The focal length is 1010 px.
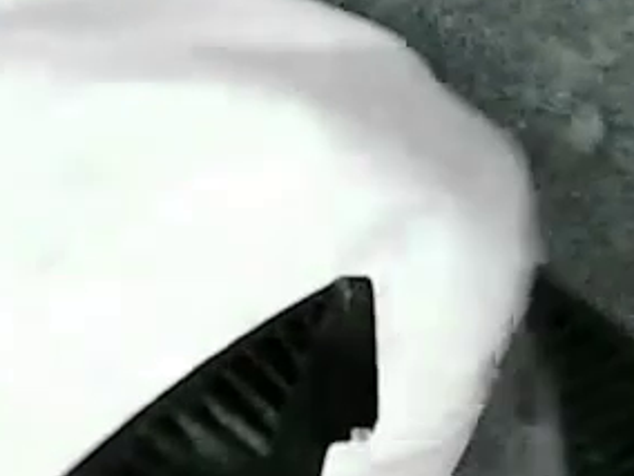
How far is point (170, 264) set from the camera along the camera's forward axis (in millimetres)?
218

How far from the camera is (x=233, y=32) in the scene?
0.21 m

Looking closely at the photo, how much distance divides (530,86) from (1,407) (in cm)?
14.1

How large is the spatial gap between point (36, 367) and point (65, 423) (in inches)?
0.55

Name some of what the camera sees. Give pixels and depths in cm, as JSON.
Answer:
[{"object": "white shirt", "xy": [65, 179], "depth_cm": 22.1}]

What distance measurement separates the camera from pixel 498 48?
23.4cm

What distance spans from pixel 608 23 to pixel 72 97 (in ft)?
0.40

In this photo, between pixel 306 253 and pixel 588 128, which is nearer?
pixel 306 253

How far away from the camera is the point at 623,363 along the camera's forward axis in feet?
0.38

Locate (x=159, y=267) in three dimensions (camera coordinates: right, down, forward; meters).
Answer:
(-0.033, 0.006, 0.219)

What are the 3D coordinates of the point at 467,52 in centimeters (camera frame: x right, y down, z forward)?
(3.5, -4.3, 23.5)

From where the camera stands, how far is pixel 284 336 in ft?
0.40

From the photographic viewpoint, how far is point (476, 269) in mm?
186

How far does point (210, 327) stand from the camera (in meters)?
0.22

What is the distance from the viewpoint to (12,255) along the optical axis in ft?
0.75

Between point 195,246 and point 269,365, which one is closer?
point 269,365
